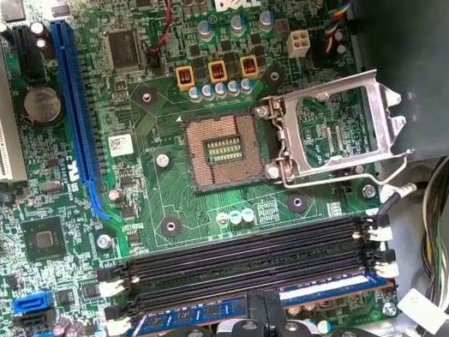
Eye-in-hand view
Scanning the photo from top to bottom, which of the ram or the open processor socket would you reach first?
The open processor socket.
On which side should I place a label so it sits over the ram, left or right?
Right.
For the quickest grab of the ram, should the gripper parked at the right or left edge of the picture be used?
Right.
Which side of the photo, top or bottom, should a crop start from so that the open processor socket disappears before the ram?
Top.
